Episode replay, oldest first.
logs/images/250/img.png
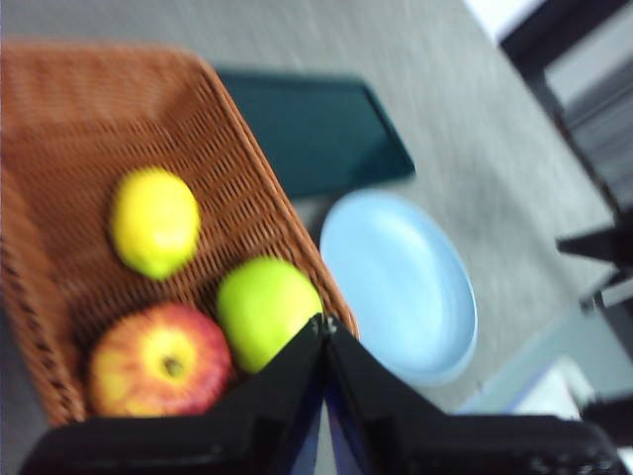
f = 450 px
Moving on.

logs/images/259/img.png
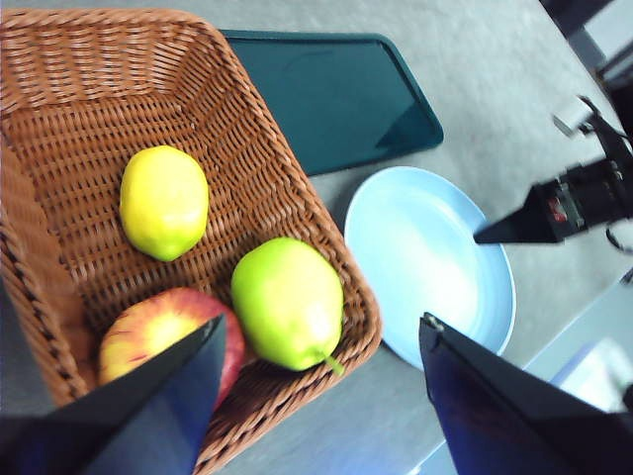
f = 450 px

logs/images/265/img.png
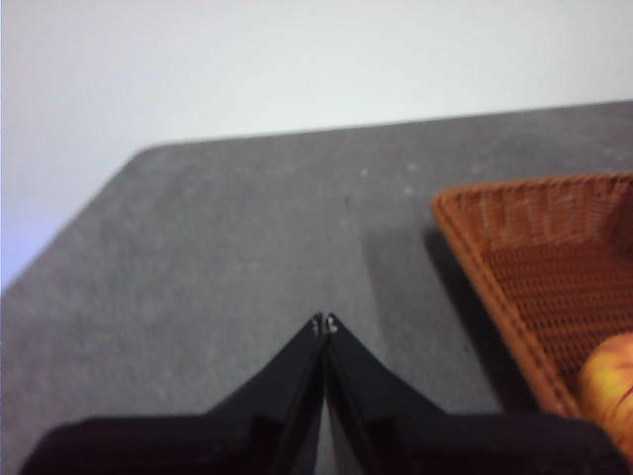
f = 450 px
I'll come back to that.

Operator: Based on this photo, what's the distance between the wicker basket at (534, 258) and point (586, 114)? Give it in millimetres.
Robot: Approx. 453 mm
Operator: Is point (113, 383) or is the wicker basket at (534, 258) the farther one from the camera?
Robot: The wicker basket at (534, 258)
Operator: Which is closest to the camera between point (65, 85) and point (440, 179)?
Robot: Point (440, 179)
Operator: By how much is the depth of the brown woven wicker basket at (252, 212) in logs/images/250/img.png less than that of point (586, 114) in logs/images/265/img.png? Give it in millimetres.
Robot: 352 mm
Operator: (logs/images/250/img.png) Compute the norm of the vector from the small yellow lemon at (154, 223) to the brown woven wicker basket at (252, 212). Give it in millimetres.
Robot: Approx. 91 mm
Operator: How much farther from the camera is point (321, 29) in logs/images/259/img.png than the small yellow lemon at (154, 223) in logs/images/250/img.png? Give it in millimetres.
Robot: 233 mm
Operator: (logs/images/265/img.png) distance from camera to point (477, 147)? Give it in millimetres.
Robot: Approx. 637 mm
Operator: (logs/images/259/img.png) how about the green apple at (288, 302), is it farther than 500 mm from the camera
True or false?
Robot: False
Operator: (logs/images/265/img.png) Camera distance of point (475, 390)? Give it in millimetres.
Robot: Approx. 293 mm
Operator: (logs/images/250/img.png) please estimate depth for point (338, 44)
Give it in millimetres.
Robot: Approx. 627 mm
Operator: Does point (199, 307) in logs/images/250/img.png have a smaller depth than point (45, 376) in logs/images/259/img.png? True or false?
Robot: False
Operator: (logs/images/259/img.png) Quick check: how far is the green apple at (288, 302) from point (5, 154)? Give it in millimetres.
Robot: Approx. 198 mm
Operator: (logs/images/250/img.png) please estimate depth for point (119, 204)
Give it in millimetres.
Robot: Approx. 297 mm
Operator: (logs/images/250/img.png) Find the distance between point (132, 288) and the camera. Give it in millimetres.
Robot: Approx. 313 mm
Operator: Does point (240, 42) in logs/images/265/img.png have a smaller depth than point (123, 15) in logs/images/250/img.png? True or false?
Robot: False
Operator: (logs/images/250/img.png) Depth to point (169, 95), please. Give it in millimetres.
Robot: Approx. 383 mm
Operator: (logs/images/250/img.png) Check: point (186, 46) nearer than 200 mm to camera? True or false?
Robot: False
